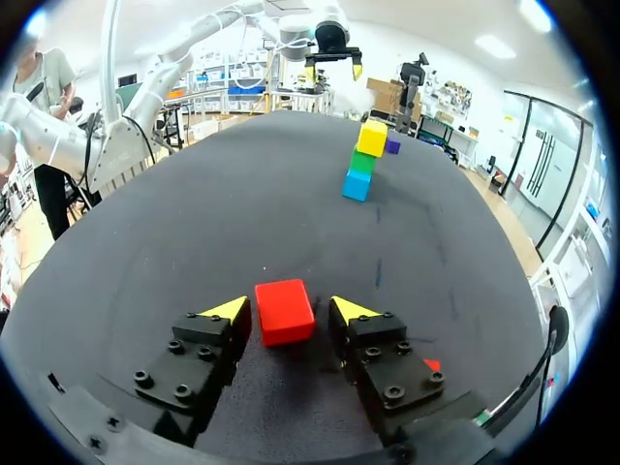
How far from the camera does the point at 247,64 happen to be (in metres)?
3.337

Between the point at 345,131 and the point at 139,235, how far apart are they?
21.84 inches

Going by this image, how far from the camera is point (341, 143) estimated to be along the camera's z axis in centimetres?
43.4

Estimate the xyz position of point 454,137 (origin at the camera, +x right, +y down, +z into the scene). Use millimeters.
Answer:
(3393, -1907, 3117)

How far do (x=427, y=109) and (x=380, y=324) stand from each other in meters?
4.696

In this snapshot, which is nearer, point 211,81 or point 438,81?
point 438,81

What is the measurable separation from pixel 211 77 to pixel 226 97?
91.0 centimetres

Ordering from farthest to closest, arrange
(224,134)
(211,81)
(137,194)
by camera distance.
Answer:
(211,81) > (224,134) > (137,194)

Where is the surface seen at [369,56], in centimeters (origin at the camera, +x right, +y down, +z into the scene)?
(142.8, -332.7, 280.5)

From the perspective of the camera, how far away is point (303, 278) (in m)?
0.157

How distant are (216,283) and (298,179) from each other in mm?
184

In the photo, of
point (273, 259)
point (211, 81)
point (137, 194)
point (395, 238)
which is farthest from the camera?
point (211, 81)

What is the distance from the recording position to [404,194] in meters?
0.283

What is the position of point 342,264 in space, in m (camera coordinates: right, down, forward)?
(0.039, 0.034, 0.170)

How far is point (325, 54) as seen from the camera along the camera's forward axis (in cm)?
35.4

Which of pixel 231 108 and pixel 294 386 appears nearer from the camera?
pixel 294 386

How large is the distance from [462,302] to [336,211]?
17.2cm

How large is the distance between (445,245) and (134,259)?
1.106 ft

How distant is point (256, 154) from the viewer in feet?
1.120

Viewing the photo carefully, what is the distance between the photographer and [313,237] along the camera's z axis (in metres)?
0.194

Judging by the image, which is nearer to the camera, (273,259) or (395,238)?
(273,259)

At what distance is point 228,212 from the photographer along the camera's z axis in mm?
211

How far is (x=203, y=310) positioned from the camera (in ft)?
0.411
